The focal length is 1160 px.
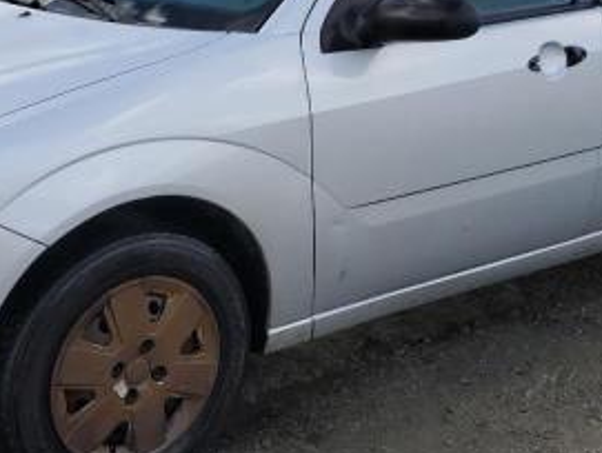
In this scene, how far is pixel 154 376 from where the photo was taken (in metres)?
2.94

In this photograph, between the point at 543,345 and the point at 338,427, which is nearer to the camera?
the point at 338,427

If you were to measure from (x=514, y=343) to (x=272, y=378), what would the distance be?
895 mm

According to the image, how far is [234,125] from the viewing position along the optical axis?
2.88 meters

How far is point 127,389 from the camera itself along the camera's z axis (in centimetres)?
289

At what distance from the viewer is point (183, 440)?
3.07 m

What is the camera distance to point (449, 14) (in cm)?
305

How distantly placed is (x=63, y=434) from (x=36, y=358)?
25 cm

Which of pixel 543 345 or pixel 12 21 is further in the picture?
pixel 543 345

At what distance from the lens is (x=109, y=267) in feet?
8.91

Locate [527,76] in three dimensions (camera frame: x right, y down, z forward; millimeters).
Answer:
(676, -450, 3515)

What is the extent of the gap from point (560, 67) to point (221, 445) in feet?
5.05

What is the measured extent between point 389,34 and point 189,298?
2.84 feet

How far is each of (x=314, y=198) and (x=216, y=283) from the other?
0.36m

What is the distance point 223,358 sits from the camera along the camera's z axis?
3.05 m

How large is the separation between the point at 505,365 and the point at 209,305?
52.5 inches

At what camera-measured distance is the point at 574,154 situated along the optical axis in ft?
12.2

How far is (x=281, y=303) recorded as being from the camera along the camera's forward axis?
123 inches

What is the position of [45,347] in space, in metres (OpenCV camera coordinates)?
(-0.59, 0.28, 2.67)

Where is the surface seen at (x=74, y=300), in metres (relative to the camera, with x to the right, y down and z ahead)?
(-0.53, 0.17, 2.67)
